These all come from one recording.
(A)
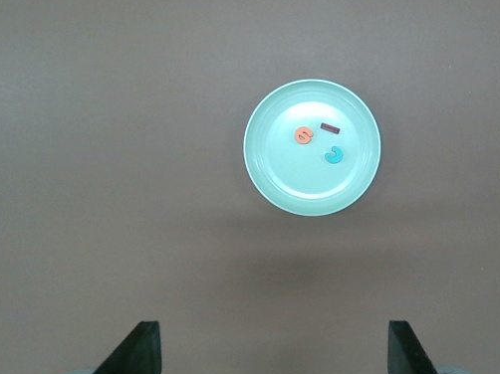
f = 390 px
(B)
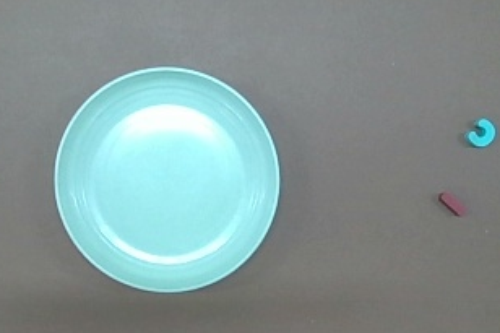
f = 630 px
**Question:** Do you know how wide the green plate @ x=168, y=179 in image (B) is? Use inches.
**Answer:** 7.8 in

